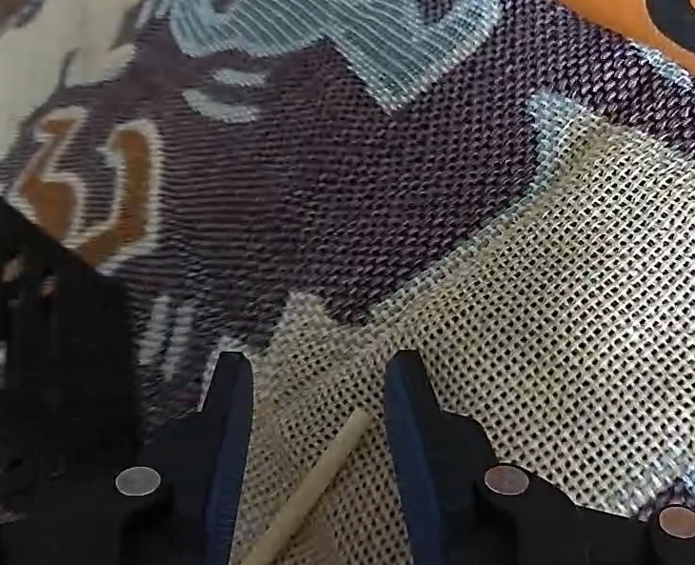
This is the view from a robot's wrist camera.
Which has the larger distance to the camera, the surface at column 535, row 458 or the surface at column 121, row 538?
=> surface at column 535, row 458
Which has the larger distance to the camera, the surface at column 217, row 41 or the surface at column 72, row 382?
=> surface at column 217, row 41
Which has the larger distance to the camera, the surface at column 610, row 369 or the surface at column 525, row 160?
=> surface at column 525, row 160
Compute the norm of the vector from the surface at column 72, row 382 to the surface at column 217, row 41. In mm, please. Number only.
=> 154
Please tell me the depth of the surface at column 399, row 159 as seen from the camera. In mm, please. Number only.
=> 154
